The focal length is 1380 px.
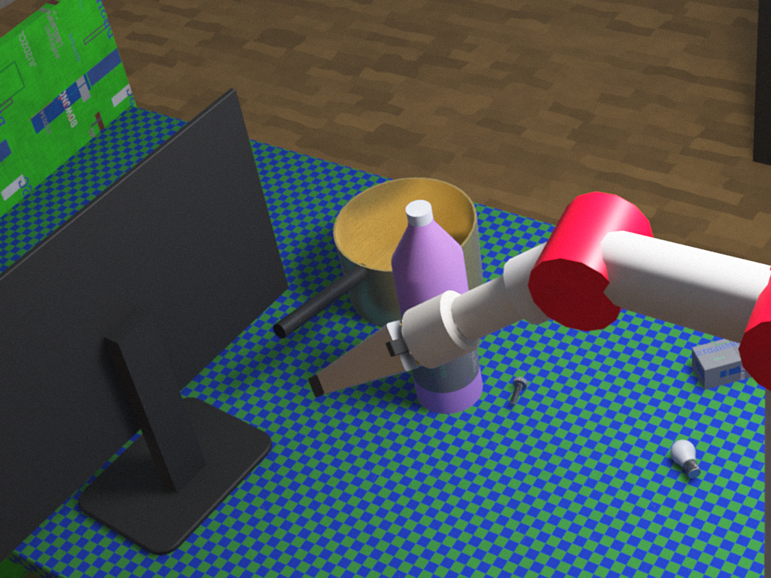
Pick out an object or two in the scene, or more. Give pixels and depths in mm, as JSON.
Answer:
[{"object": "bottle", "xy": [422, 280], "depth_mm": 1639}, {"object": "bolt", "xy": [519, 387], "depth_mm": 1793}]

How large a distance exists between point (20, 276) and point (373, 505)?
1.722 ft

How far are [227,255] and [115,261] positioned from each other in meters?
0.191

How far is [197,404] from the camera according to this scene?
6.106 feet

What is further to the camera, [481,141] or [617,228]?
[481,141]

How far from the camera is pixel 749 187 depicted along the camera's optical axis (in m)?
3.060

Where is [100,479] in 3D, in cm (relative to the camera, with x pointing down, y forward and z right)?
(24.7, 178.7, -36.8)

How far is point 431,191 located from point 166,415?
1.768 ft

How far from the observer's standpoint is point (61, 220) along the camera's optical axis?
7.300 feet

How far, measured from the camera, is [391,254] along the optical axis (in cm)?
203.8

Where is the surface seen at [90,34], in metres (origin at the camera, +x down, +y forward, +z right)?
(-0.425, 2.314, -0.493)

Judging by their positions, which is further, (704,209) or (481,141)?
(481,141)

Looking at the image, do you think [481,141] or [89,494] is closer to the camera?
[89,494]

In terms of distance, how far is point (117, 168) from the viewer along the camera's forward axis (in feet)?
7.570

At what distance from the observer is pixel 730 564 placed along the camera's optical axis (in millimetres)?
1564

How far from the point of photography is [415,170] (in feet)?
10.773

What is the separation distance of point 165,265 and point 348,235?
407 millimetres

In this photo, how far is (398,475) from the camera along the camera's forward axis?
1732 millimetres
